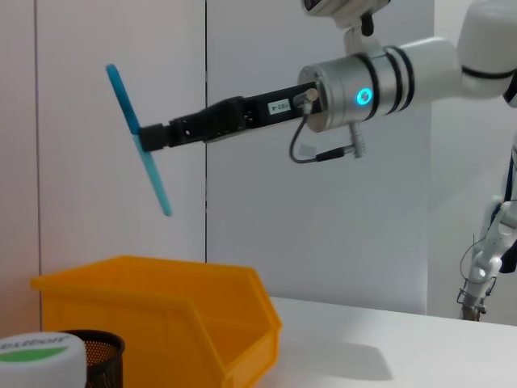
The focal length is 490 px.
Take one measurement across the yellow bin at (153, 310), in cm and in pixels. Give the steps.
True size ≈ 23.8 cm
Edges: (44, 322), (280, 322)
Apparent size = 280 − 44 = 236 px
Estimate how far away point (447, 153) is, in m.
2.47
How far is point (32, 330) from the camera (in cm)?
56.3
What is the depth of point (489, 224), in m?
1.92
